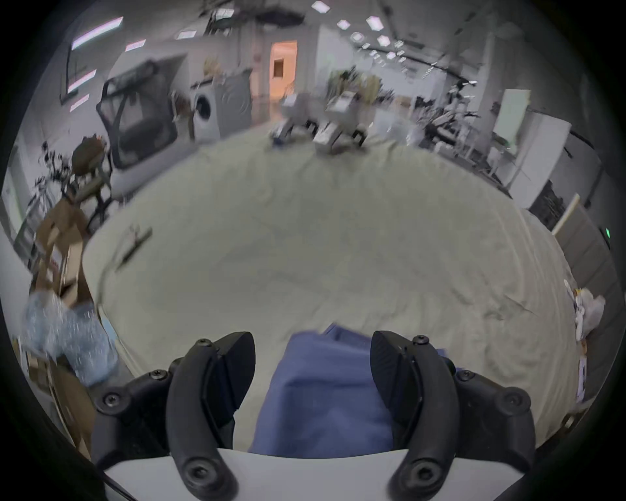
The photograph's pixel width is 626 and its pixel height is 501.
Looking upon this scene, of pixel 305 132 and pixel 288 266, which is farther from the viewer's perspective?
pixel 305 132

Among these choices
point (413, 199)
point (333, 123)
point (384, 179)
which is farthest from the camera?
point (333, 123)

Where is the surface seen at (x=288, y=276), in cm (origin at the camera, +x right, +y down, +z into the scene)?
(-3.4, 3.5, 25.2)

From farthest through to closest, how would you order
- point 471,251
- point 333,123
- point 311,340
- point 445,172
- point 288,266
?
point 445,172 → point 333,123 → point 471,251 → point 288,266 → point 311,340

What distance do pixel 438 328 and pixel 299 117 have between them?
2.411 feet

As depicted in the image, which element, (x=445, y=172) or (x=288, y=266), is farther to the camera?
(x=445, y=172)

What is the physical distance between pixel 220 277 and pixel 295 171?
0.322 metres

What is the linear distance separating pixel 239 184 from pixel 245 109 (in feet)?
7.486

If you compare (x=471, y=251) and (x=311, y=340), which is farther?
(x=471, y=251)

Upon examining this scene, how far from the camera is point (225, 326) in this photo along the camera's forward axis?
20.0 centimetres

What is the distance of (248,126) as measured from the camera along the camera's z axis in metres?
2.028

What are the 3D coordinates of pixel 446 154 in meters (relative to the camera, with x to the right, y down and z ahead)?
(2.285, -1.657, 2.339)

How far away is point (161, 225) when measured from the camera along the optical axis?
301 millimetres

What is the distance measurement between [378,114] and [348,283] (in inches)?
222.19

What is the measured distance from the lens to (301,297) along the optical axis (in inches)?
9.17

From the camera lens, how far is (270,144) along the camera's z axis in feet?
1.852

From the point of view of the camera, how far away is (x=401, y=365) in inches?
2.72

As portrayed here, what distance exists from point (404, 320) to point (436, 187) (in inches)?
17.91

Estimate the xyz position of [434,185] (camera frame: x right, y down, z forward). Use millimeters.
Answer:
(375, -201, 469)

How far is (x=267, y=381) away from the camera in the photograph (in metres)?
0.165

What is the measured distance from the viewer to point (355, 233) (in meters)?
0.310

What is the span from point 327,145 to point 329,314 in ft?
1.590

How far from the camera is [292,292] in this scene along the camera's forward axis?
0.236 m
